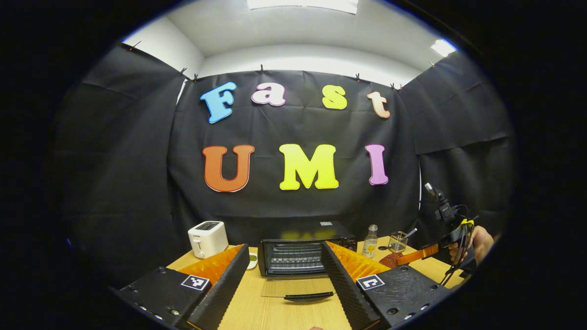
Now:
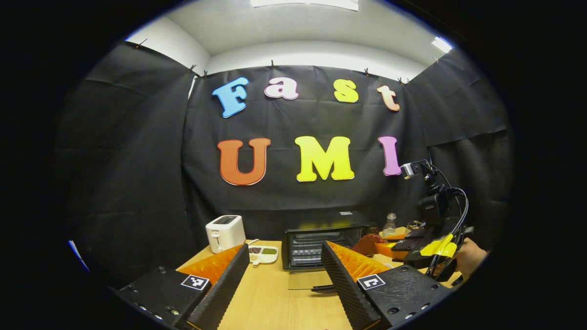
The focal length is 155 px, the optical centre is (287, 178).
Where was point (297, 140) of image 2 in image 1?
[281, 148]
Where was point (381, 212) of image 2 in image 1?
[364, 222]
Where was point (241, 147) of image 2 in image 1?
[225, 153]
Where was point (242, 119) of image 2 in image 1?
[228, 125]
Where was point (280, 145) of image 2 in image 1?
[264, 152]
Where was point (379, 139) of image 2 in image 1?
[366, 147]
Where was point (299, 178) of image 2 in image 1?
[282, 186]
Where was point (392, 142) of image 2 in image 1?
[380, 151]
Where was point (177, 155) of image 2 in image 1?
[164, 159]
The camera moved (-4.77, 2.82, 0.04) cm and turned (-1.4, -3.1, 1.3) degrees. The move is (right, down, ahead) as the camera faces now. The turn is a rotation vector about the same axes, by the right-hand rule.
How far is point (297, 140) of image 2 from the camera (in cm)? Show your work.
Same point in image 1: (281, 148)
Lens distortion: too large to triangulate
Estimated depth ≈ 85.4 cm
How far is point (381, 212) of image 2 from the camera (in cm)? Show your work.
Same point in image 1: (364, 222)
Lens distortion: too large to triangulate
Estimated depth ≈ 80.5 cm
